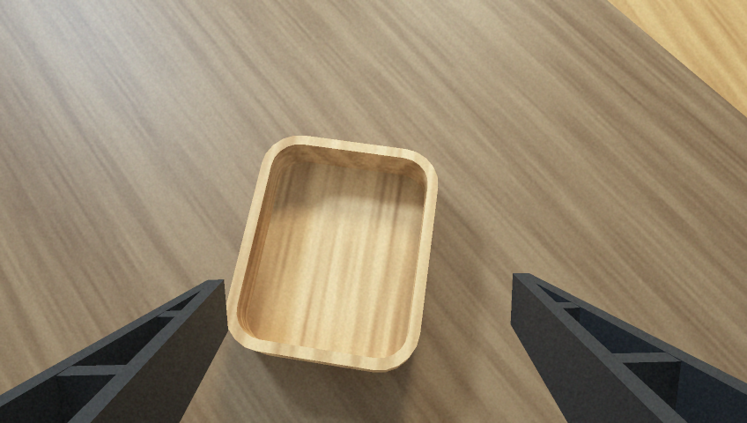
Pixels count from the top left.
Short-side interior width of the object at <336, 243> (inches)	2.1 in
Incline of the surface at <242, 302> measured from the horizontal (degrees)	90 deg
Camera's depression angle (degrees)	70 deg
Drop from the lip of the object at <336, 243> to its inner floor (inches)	0.6 in
